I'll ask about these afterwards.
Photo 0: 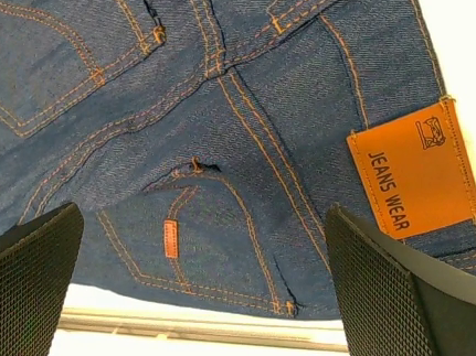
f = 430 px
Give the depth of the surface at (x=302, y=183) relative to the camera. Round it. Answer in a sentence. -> The depth is 25 centimetres.
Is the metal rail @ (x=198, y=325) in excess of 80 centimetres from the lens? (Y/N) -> N
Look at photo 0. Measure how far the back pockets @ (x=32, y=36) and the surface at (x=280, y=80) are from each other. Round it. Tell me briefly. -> About 17 centimetres.
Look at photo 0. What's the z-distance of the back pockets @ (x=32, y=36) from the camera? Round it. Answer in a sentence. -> The camera is 27 centimetres from the back pockets @ (x=32, y=36).
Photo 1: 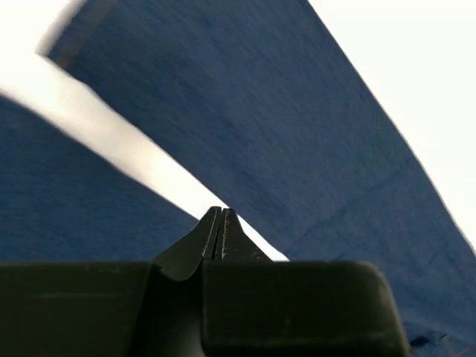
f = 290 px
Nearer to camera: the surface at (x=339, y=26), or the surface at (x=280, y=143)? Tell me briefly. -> Closer: the surface at (x=339, y=26)
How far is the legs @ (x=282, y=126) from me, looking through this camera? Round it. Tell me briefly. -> 27 centimetres, roughly.
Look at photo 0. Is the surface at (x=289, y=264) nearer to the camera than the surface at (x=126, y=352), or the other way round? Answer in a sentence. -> The surface at (x=289, y=264) sits closer.
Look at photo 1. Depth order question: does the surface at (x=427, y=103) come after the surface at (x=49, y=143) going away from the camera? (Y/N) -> Y
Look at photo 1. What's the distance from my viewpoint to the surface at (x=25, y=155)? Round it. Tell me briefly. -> Close to 24 centimetres.
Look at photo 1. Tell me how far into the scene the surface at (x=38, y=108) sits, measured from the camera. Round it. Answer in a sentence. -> Its depth is about 23 centimetres.
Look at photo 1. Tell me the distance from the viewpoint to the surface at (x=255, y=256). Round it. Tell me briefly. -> Approximately 8 centimetres.
